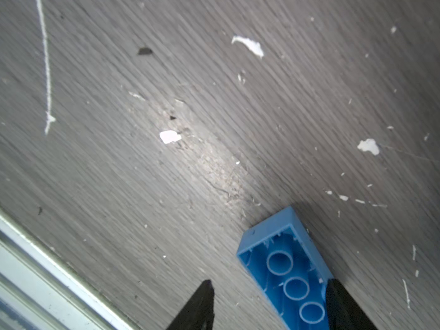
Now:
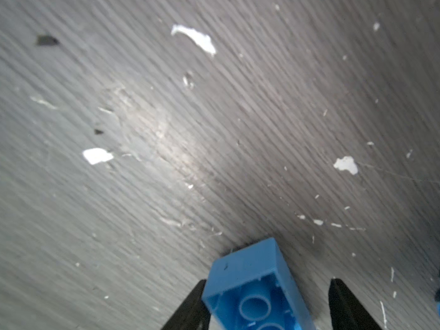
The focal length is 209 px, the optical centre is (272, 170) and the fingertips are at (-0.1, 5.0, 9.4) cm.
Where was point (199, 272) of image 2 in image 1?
[239, 238]
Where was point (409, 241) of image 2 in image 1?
[430, 220]
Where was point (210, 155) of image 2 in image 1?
[254, 136]
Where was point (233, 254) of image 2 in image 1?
[265, 220]
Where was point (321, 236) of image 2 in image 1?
[346, 211]
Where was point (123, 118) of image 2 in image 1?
[191, 107]
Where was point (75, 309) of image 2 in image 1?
[139, 266]
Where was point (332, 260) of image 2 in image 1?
[356, 235]
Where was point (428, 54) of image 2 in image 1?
out of view
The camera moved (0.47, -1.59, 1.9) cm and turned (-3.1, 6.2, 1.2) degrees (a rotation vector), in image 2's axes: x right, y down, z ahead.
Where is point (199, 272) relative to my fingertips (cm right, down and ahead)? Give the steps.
In image 1: (239, 238)
Lens distortion: small
Without the rotation = (239, 238) rotated by (3.1, -6.2, -1.2) degrees = (217, 228)
Parallax in y = 228 - 272 = -44 px
Pixels from centre = 228 - 170 = 58 px
Depth = (focal length · move down - pixels from centre · move ahead) / parallax = (209 · (-1.59) - 58 · 1.9) / (-44) = (-332.31 - 110.2) / (-44) = -442.51 / (-44) = 10.1 cm
Right of the camera ≈ -3.5 cm
Down from the camera ≈ 4.6 cm
From the fingertips = (right, down, depth) - fingertips = (-3.5, 4.6, 10.1) - (-0.1, 5.0, 9.4) = (-3.4, -0.4, 0.7) cm
Between the fingers? maybe
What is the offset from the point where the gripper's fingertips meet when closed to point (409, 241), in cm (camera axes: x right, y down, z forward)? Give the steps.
In image 1: (430, 220)
Lens distortion: small
Without the rotation = (430, 220) rotated by (3.1, -6.2, -1.2) degrees = (396, 202)
Parallax in y = 202 - 241 = -39 px
Pixels from centre = 202 - 170 = 32 px
Depth = (focal length · move down - pixels from centre · move ahead) / parallax = (209 · (-1.59) - 32 · 1.9) / (-39) = (-332.31 - 60.8) / (-39) = -393.11 / (-39) = 10.1 cm
Right of the camera = (x - centre x) · depth / focal length = (409 - 272) · 10.1 / 209 = 6.6 cm
Down from the camera = (y - centre y) · depth / focal length = (241 - 170) · 10.1 / 209 = 3.4 cm
From the fingertips = (right, down, depth) - fingertips = (6.6, 3.4, 10.1) - (-0.1, 5.0, 9.4) = (6.7, -1.6, 0.7) cm
Between the fingers? no
